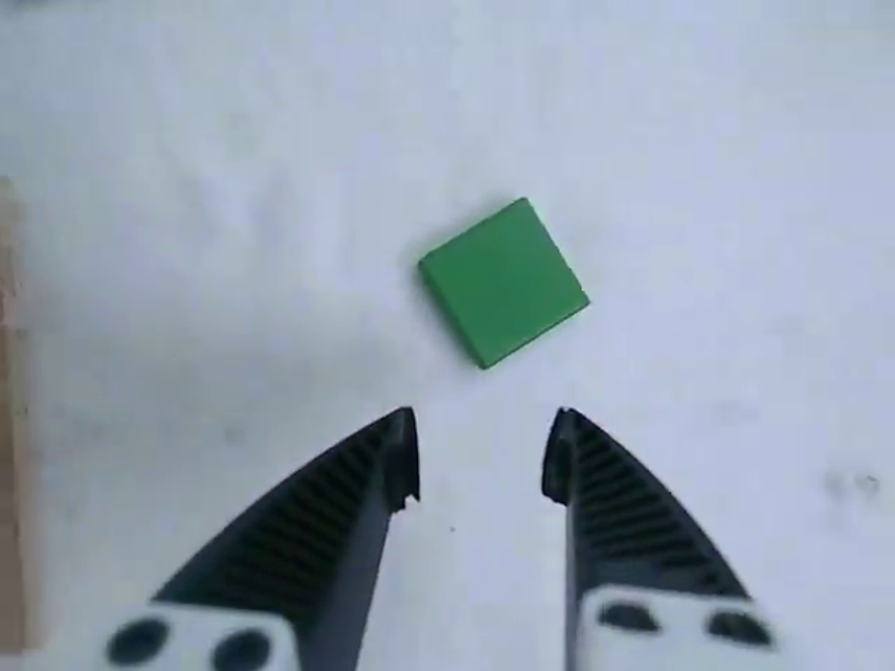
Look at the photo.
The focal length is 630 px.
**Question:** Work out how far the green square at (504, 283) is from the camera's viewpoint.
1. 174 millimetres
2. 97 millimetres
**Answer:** 1

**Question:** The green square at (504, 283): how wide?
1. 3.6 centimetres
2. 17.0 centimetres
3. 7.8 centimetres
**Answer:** 1

